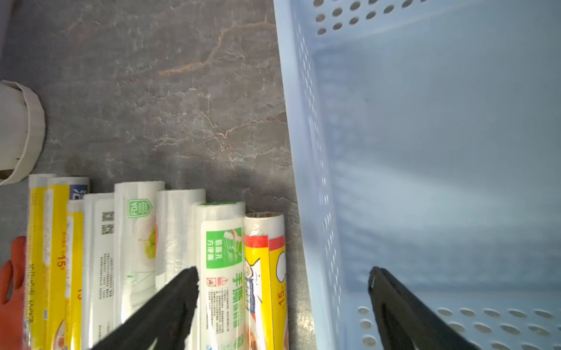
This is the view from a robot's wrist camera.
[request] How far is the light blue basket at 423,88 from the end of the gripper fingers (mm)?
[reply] 195 mm.
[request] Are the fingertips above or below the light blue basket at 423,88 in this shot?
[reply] Below.
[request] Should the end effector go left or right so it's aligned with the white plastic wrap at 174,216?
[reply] Left.
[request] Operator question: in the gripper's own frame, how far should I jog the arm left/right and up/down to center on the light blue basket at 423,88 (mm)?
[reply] Right by 128 mm / up by 71 mm.
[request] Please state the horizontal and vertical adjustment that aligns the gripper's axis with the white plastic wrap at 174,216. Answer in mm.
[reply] Left by 104 mm / down by 33 mm.
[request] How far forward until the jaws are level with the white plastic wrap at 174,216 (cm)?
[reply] 8.7 cm.
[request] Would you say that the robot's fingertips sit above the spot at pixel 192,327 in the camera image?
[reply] Yes.
